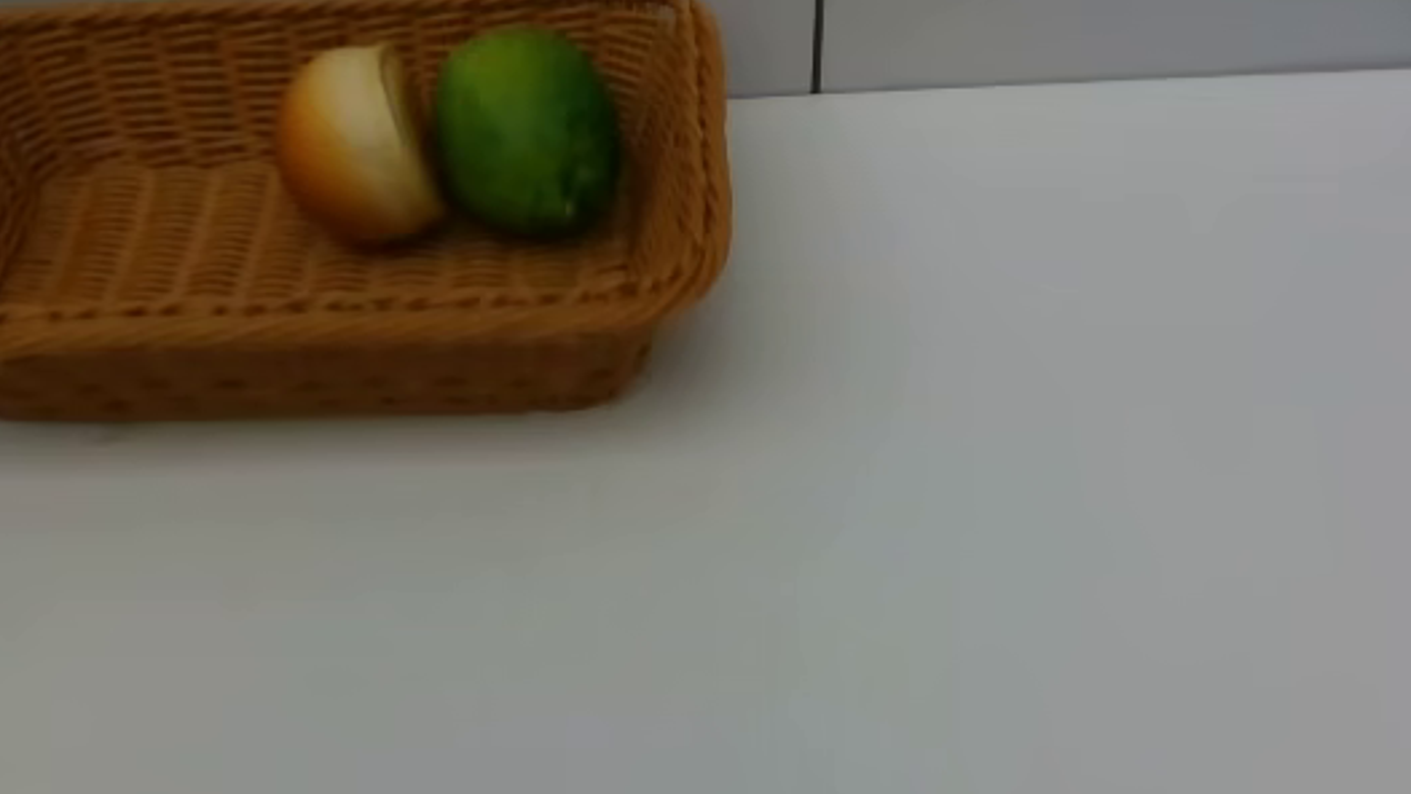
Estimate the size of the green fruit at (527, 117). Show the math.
Physical size ≈ 6.7 cm
Opposite edges: (527, 28), (527, 232)
Apparent size = 232 − 28 = 204 px
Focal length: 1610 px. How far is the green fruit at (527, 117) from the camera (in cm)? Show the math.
Depth = focal length × physical size ÷ apparent size = 1610 × 6.7 ÷ 204 = 52.9 cm
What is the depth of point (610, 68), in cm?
58.0
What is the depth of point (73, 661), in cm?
45.7
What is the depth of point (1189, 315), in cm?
52.2
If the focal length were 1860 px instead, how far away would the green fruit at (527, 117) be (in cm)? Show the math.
Depth = focal length × physical size ÷ apparent size = 1860 × 6.7 ÷ 204 = 61.1 cm
